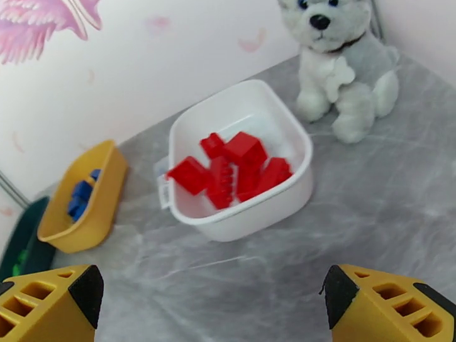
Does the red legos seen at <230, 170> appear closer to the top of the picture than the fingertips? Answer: Yes.
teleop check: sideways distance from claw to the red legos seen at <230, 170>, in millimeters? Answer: From here, 24 mm to the right.
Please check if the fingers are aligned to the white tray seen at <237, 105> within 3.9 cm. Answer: No.
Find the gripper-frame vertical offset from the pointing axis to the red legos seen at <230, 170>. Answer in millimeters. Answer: For the arm to point straight at the red legos seen at <230, 170>, its up/down shift in gripper coordinates is 96 mm down.
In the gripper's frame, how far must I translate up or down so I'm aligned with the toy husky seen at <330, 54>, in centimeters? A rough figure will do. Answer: For the arm to point straight at the toy husky seen at <330, 54>, its up/down shift in the gripper's frame is 6 cm up.
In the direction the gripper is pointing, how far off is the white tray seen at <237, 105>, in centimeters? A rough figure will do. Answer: Looks like 36 cm.
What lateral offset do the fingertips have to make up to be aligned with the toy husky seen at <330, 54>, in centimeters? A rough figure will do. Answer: That's 13 cm to the right.
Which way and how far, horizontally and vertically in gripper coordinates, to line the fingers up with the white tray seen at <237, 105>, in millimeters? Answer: It's 43 mm to the right and 47 mm down.
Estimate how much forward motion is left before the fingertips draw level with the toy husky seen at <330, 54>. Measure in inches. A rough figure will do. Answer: Approximately 9 in.
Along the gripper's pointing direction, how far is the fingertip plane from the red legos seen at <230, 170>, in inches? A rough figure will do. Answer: About 10 in along the axis.
